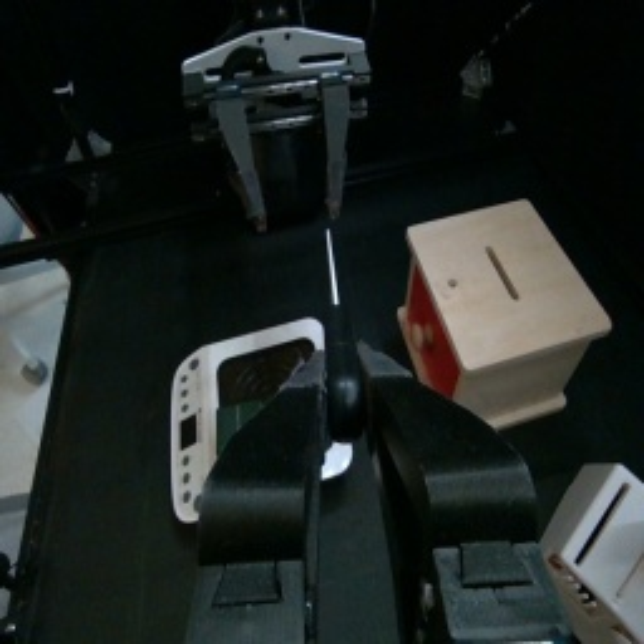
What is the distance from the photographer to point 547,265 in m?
0.402

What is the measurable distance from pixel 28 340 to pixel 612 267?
5.143 ft

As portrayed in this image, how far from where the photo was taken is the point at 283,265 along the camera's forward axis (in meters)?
0.598

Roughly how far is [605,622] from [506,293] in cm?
21.2

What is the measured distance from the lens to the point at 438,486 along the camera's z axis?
2.86 inches

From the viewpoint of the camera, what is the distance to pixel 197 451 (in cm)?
41.3

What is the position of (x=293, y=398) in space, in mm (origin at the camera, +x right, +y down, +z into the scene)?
(-7, 15, 104)

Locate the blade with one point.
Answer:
(335, 285)

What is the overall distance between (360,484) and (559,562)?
18.2 cm

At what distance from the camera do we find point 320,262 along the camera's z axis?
595 mm

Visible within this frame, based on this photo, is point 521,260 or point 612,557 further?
point 521,260

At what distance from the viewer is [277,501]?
72 mm

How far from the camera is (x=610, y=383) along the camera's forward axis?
45.5cm

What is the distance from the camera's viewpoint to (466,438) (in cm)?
8.3

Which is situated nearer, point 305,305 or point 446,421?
point 446,421

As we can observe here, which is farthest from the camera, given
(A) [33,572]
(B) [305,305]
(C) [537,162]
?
(C) [537,162]

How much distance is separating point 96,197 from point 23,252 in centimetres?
14.3

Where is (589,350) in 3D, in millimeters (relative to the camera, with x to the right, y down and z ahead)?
(329, 26, 480)
